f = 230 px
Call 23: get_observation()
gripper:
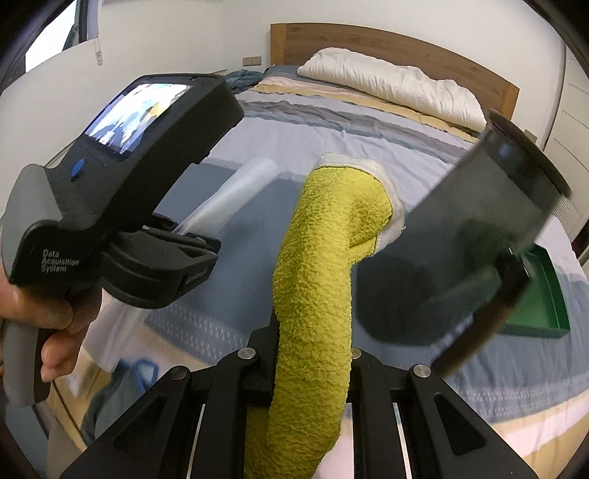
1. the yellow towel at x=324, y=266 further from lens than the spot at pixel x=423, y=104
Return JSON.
{"value": false}
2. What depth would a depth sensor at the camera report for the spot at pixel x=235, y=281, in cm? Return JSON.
{"value_cm": 21.8}
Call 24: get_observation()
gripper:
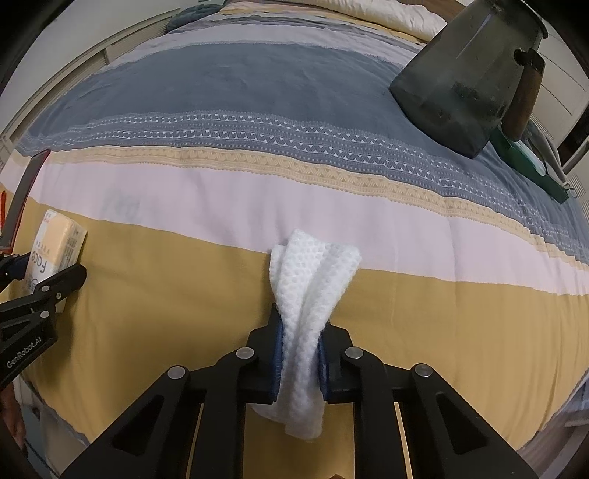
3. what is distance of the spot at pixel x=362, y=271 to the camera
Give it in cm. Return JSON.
{"value_cm": 14.3}
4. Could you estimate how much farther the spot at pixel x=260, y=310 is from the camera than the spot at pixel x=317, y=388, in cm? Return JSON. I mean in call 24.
{"value_cm": 3.5}
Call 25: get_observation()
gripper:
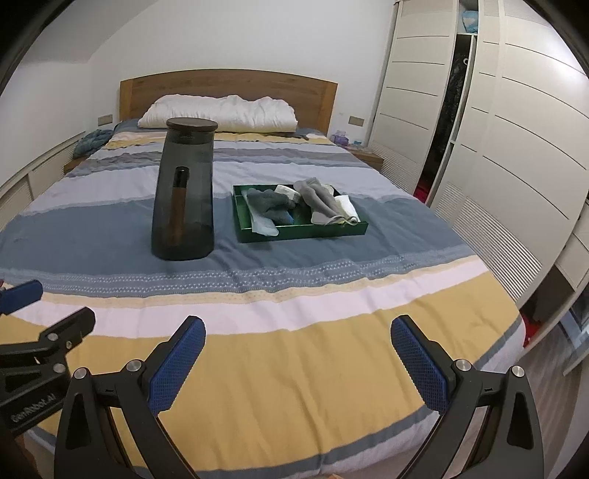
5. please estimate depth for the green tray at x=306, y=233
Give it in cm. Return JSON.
{"value_cm": 48.1}
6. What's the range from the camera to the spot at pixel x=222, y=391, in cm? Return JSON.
{"value_cm": 22.6}
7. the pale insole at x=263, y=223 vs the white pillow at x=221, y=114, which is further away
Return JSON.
{"value": "white pillow"}
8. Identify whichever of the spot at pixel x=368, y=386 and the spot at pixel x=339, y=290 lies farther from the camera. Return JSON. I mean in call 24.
{"value": "spot at pixel x=339, y=290"}
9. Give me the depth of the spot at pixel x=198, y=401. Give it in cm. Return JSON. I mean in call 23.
{"value_cm": 6.7}
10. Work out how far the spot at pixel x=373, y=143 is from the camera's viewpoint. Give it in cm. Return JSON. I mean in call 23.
{"value_cm": 48.0}
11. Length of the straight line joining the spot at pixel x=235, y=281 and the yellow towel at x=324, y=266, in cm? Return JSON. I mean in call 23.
{"value_cm": 15.0}
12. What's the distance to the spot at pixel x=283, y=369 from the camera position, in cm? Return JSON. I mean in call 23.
{"value_cm": 7.1}
